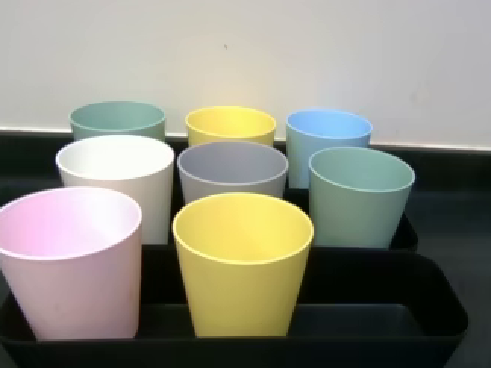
- In relation to the yellow cup located at (x=243, y=265), is the pink cup located at (x=65, y=265) right or left in the image?
- Left
- Horizontal position check: is the tray located at (x=279, y=356) right or left of the pink cup located at (x=65, y=265) in the image?
- Right
- Is the yellow cup located at (x=243, y=265) narrow enough to fit between fingers with a 4.3 cm opening? Reply YES or NO.
- NO
- Down or up in the picture: which way must the yellow cup located at (x=243, y=265) go to end up at the tray located at (x=279, y=356)?
- Down
- Assuming the tray located at (x=279, y=356) stays put, should the pink cup located at (x=65, y=265) be carried down or up in the picture to reach it?
- Down
